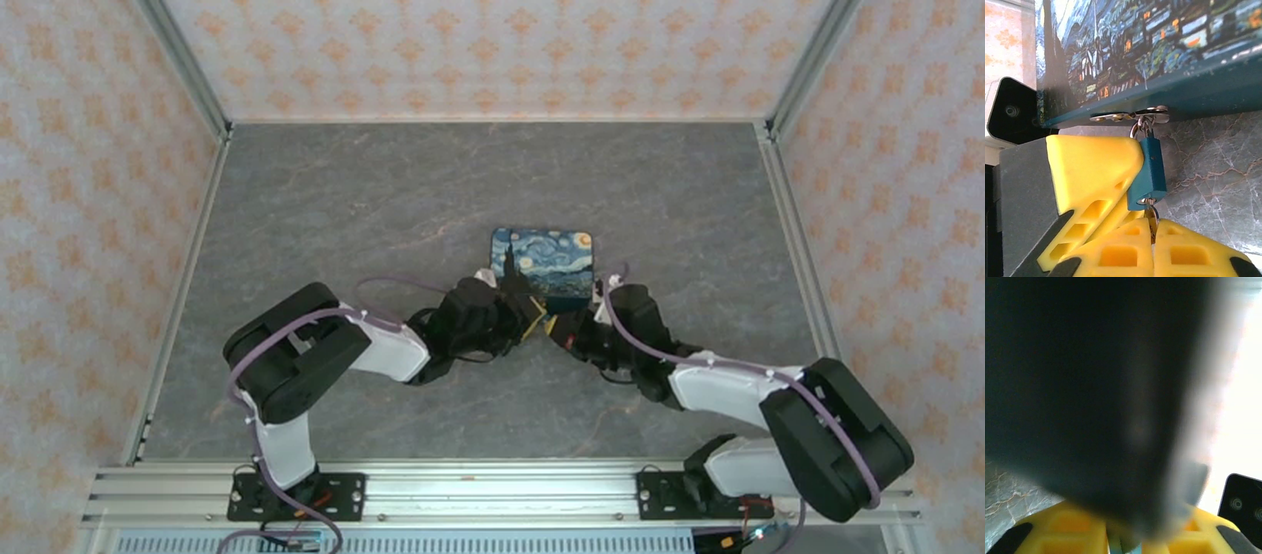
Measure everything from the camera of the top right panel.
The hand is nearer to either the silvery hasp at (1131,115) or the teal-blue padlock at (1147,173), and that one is the teal-blue padlock.
